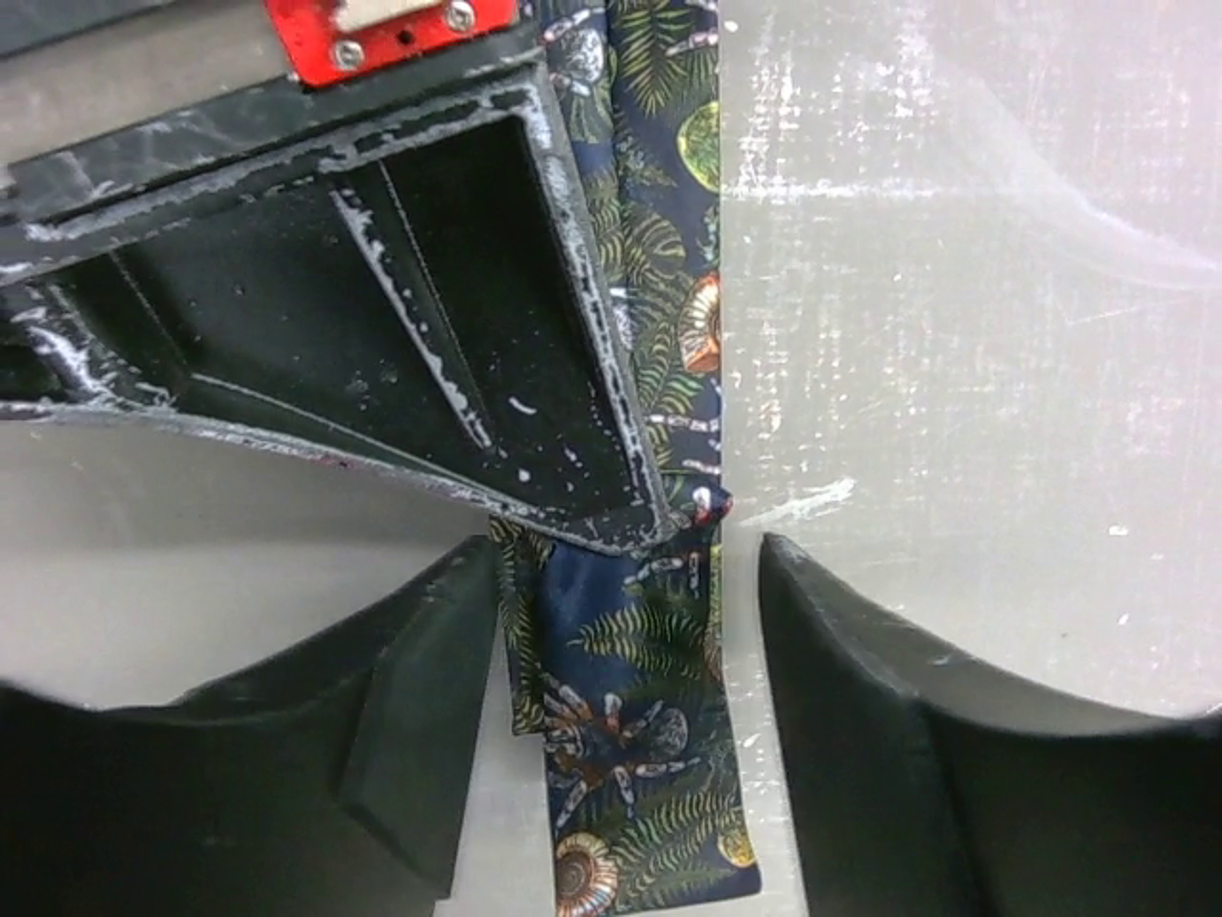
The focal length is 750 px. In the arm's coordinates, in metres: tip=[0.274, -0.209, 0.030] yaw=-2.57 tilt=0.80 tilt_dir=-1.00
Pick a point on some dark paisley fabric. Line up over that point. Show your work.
Dark paisley fabric: at (613, 639)
Going straight down, the gripper lands at: (625, 555)
Offset right in the picture ≈ -0.002 m
Offset up in the picture ≈ -0.012 m
Picture right, in the arm's axes = (cos(yaw), sin(yaw)) = (cos(-2.57), sin(-2.57)) = (-0.841, -0.541)
Picture up, in the arm's axes = (-sin(yaw), cos(yaw)) = (0.541, -0.841)
Move = offset right × picture right + offset up × picture up = -0.002 × (-0.841, -0.541) + (-0.012) × (0.541, -0.841) = (-0.005, 0.011) m
Goal = tip + move = (0.274, -0.209) + (-0.005, 0.011) = (0.269, -0.198) m
Length of the move = √((-0.005)² + 0.011²) = 0.012 m
Already lined up (within 0.02 m)? 0.012 < 0.02, so yes
